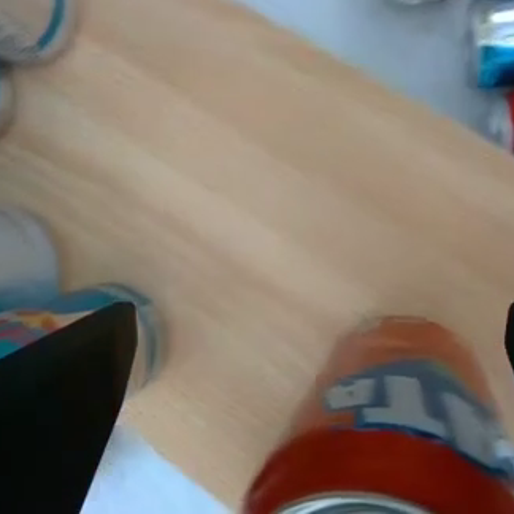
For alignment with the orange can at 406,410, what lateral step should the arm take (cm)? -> Something like 2.1 cm to the right.
